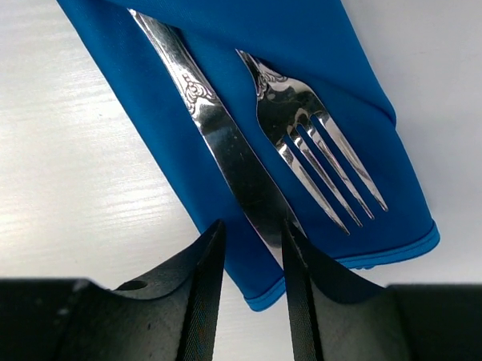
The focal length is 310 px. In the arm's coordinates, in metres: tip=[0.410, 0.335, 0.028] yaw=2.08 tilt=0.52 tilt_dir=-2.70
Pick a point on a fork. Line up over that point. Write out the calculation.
Fork: at (287, 103)
Where the gripper would land: (250, 222)
Error right in the picture ≈ 0.016 m
Error up in the picture ≈ 0.057 m
Picture right, in the arm's axes = (cos(yaw), sin(yaw)) = (cos(2.08), sin(2.08)) = (-0.487, 0.873)
Picture up, in the arm's axes = (-sin(yaw), cos(yaw)) = (-0.873, -0.487)
Move = error right * picture right + error up * picture up = 0.016 * (-0.487, 0.873) + 0.057 * (-0.873, -0.487) = (-0.058, -0.014) m
Target = tip + move = (0.410, 0.335) + (-0.058, -0.014) = (0.352, 0.321) m
Length of the move = sqrt((-0.058)^2 + (-0.014)^2) = 0.060 m
Lined up before moving (within 0.02 m)? 0.060 >= 0.02, so no
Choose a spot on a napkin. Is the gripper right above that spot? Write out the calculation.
Napkin: at (303, 35)
Where the gripper would land: (250, 222)
Error right in the picture ≈ 0.020 m
Error up in the picture ≈ 0.083 m
Picture right, in the arm's axes = (cos(yaw), sin(yaw)) = (cos(2.08), sin(2.08)) = (-0.487, 0.873)
Picture up, in the arm's axes = (-sin(yaw), cos(yaw)) = (-0.873, -0.487)
Move = error right * picture right + error up * picture up = 0.020 * (-0.487, 0.873) + 0.083 * (-0.873, -0.487) = (-0.082, -0.023) m
Target = tip + move = (0.410, 0.335) + (-0.082, -0.023) = (0.328, 0.312) m
Length of the move = sqrt((-0.082)^2 + (-0.023)^2) = 0.085 m
Lined up (within 0.02 m)? 0.085 >= 0.02, so no
